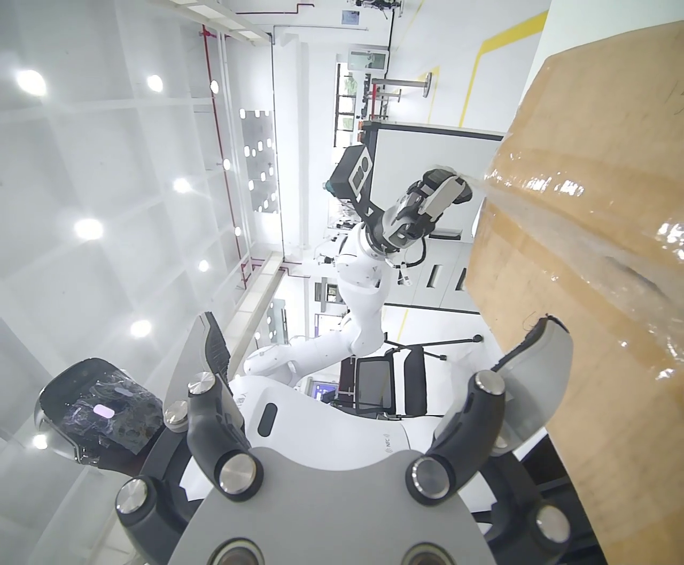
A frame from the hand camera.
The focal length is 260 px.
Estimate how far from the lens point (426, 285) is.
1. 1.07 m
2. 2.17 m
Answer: 1.
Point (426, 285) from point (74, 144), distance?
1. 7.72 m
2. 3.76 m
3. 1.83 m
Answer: 2.
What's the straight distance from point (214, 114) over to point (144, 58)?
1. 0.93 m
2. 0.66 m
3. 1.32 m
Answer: 3.
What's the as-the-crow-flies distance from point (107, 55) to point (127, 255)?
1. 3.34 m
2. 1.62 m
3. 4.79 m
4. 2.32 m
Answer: 4.
